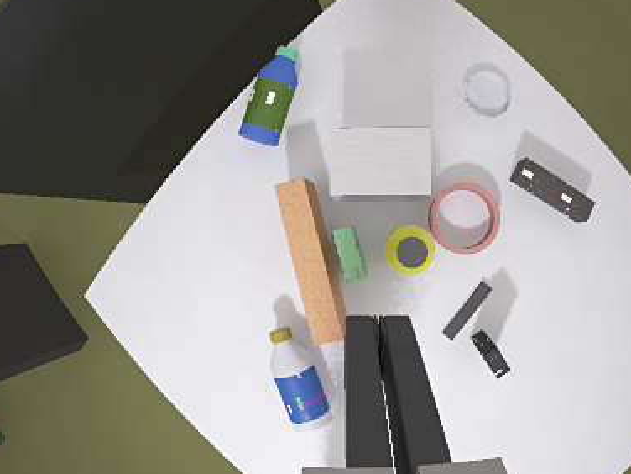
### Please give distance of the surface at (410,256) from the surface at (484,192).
17.0 centimeters

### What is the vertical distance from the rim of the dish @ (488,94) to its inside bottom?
1.1 centimeters

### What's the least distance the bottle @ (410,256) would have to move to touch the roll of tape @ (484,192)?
1.1 centimeters

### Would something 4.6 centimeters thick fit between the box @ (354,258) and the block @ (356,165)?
nope

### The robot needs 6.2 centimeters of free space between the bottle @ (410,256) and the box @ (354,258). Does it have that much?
nope

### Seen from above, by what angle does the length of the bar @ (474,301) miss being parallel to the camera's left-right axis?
54°

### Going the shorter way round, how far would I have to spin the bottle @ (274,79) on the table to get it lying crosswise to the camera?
73°

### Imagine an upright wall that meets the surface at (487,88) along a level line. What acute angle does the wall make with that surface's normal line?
1°

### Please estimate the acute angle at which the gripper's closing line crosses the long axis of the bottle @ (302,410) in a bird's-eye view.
71°

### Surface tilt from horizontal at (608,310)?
0°

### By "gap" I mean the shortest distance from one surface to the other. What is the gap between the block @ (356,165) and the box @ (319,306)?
2.9 centimeters

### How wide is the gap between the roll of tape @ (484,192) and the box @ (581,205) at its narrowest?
3.8 centimeters

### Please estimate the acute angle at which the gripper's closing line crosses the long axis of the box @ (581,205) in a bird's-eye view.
28°

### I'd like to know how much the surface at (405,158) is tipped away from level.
0°

